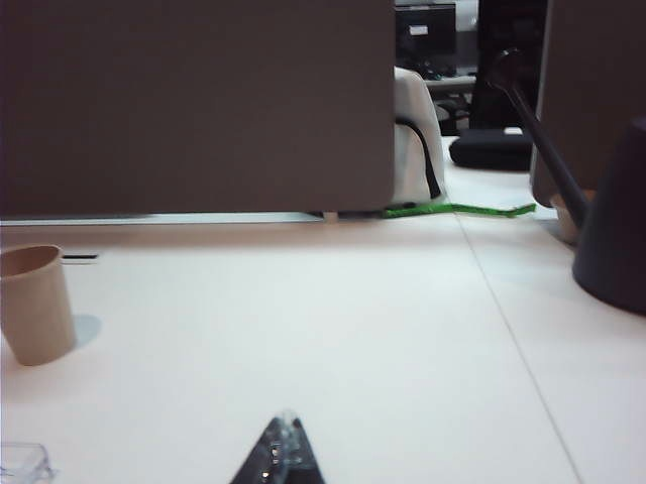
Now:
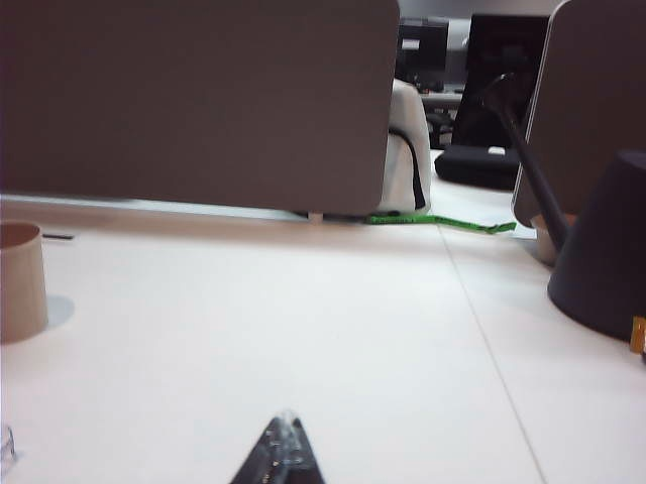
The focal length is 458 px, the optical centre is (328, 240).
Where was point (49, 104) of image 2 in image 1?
[63, 128]
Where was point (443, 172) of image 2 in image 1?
[460, 159]
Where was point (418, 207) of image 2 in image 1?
[433, 196]
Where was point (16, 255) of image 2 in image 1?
[38, 278]
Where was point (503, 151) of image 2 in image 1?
[519, 131]
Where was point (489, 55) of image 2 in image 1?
[499, 33]
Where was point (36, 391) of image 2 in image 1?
[66, 410]
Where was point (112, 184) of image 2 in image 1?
[129, 200]
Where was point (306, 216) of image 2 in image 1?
[321, 215]
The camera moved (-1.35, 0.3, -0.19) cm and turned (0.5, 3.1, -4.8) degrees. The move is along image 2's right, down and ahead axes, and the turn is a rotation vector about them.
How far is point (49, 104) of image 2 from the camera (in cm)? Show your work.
In image 1: (63, 128)
Lens distortion: small
Corrected for the turn = (63, 128) rotated by (-0.5, -3.1, 4.8) degrees = (40, 105)
Shift in x = 40 - 49 = -9 px, too small to triangulate
Depth by eye: about 67.5 cm
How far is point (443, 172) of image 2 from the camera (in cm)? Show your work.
In image 1: (460, 159)
Lens distortion: small
Corrected for the turn = (460, 159) rotated by (-0.5, -3.1, 4.8) degrees = (439, 174)
Shift in x = 439 - 443 = -4 px, too small to triangulate
Depth by eye: about 104.4 cm
